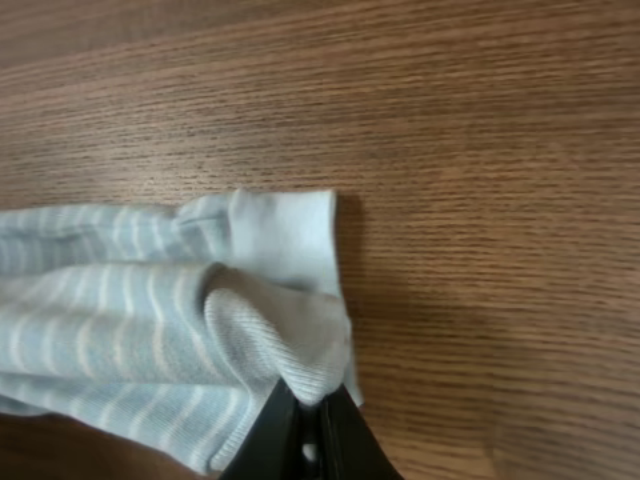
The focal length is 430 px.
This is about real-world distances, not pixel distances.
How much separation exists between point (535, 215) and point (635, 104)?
0.04m

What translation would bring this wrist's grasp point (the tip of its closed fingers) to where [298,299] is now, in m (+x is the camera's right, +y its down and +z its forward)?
(-0.006, -0.016, 0.040)

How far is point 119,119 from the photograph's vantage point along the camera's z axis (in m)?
0.17

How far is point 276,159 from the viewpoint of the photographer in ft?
0.48

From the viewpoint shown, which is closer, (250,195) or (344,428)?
(344,428)

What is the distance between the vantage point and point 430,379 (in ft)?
0.43

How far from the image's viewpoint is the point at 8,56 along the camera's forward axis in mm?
190

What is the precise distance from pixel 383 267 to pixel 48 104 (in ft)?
0.52

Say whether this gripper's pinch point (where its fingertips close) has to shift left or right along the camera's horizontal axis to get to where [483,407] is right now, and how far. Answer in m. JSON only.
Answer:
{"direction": "right", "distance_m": 0.048}

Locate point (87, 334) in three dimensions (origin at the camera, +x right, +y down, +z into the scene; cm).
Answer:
(-8.2, 3.3, 15.1)

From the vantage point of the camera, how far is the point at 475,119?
127 millimetres

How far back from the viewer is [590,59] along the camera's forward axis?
11.8 centimetres

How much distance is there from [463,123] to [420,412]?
0.09m

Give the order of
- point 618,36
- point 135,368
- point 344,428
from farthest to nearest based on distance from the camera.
point 135,368, point 618,36, point 344,428

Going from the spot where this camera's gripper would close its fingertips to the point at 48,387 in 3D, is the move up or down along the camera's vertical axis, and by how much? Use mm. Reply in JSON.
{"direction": "down", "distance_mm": 22}

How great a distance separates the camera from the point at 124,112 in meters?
0.17

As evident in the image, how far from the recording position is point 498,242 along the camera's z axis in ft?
0.41

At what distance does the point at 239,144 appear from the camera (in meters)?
0.15

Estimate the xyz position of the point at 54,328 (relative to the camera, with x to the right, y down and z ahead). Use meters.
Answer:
(-0.096, 0.032, 0.155)

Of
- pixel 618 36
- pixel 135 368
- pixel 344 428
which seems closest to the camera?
pixel 344 428

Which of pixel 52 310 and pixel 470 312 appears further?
pixel 52 310

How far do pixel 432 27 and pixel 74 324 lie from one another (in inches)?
6.17

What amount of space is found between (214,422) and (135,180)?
94 mm

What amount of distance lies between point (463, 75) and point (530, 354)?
0.08 m

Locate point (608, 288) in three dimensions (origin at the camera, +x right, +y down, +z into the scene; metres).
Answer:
(0.078, 0.013, 0.116)

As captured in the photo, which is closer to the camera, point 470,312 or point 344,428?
point 344,428

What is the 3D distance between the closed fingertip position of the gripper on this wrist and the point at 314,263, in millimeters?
52
